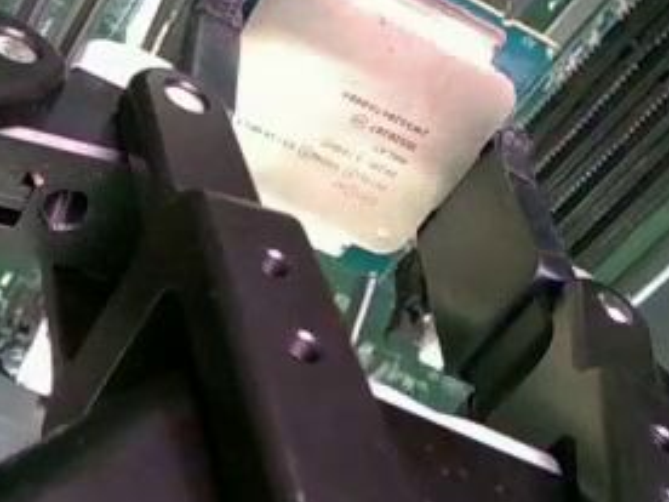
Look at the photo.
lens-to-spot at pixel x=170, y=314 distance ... 8.9 centimeters
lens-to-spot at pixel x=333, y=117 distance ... 14.6 centimeters
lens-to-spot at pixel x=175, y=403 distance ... 7.6 centimeters
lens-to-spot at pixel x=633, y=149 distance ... 20.6 centimeters
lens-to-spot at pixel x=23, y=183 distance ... 10.2 centimeters
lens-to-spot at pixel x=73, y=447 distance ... 6.9 centimeters
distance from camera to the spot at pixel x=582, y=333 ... 11.5 centimeters
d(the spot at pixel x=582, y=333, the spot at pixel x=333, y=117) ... 5.2 centimeters
